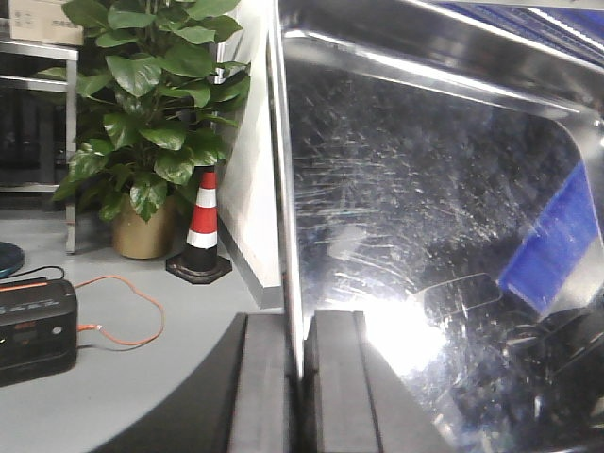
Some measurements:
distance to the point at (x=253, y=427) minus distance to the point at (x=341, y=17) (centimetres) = -14.3
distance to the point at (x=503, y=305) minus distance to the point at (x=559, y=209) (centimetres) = -5.5
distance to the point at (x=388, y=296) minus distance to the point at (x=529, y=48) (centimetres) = -6.9
